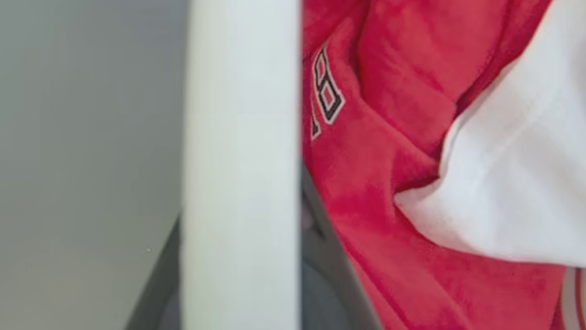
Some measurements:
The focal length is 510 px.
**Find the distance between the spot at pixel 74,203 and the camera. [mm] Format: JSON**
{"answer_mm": 190}

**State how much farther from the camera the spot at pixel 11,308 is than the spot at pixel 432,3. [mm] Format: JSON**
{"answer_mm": 57}

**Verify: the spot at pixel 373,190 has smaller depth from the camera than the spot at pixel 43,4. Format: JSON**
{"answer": true}

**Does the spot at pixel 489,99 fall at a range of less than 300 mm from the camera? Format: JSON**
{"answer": true}

